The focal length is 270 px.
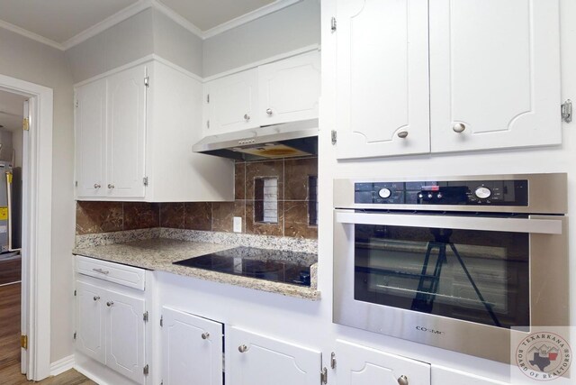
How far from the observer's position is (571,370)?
2.59ft

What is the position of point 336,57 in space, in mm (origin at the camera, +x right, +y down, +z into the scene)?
(200, -562, 1136)

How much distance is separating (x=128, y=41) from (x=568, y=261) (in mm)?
2403

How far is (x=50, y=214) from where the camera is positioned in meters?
1.99

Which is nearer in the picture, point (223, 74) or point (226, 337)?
point (226, 337)

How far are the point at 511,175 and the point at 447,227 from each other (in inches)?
9.6

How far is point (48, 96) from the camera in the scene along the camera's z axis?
6.54 ft

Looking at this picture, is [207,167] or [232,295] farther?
[207,167]

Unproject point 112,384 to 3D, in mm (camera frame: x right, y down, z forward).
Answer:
(-1222, 1338, 1904)

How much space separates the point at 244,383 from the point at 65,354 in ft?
5.63

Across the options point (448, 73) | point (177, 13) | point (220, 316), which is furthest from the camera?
point (177, 13)

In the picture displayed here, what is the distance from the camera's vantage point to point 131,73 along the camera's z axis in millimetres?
1805

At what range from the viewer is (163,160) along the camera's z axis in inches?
69.9

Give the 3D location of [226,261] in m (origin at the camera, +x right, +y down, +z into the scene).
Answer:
(-0.37, 0.42, 1.65)

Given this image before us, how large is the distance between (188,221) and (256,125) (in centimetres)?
120

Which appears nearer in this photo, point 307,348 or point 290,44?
point 307,348

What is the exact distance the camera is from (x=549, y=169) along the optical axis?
817 mm

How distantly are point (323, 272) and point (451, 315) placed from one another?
47 cm

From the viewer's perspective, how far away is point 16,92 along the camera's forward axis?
6.12 feet

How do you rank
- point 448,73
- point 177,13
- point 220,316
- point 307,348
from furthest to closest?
point 177,13 → point 220,316 → point 307,348 → point 448,73

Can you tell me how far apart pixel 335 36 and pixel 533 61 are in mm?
678

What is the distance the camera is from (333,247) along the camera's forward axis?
112 cm

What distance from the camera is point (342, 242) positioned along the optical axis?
43.0 inches
